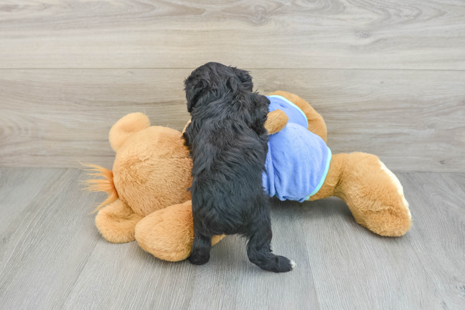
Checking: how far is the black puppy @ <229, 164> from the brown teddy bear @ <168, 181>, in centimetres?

15.0 cm.

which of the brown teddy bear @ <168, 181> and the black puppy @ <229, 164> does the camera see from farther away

The brown teddy bear.

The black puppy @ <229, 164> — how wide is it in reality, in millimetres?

108 mm.

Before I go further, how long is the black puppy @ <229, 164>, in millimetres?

298 mm.

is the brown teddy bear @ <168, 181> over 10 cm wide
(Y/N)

Y.

